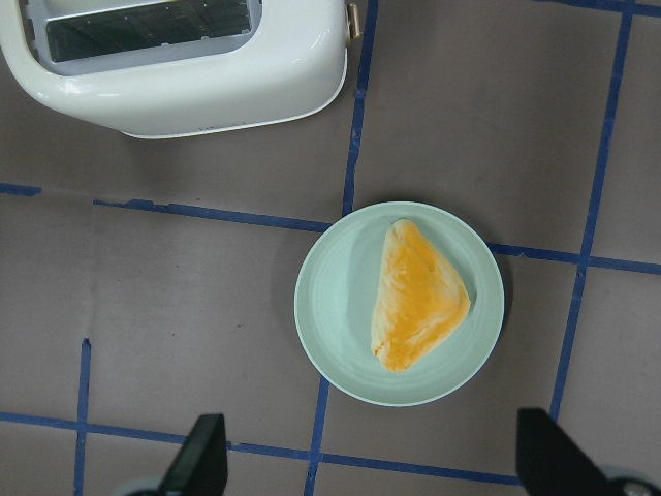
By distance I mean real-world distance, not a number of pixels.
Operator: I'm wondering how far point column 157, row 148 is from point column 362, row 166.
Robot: 7.8 in or so.
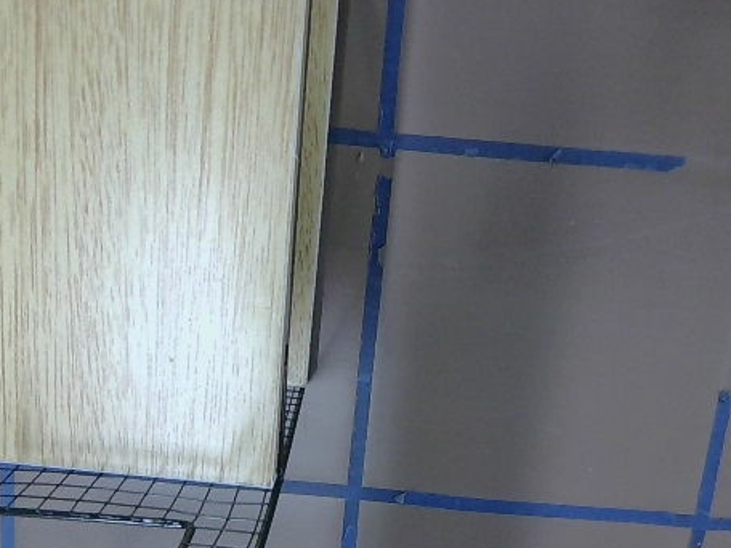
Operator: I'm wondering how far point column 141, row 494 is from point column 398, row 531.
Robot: 7.1 in or so.
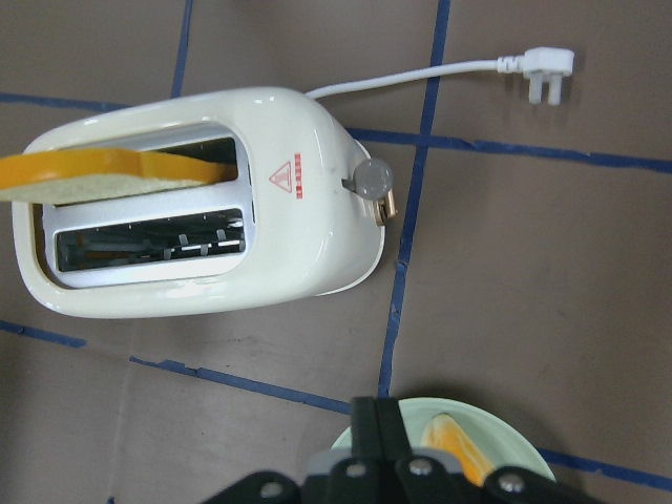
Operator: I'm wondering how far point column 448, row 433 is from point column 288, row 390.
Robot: 5.7 in or so.
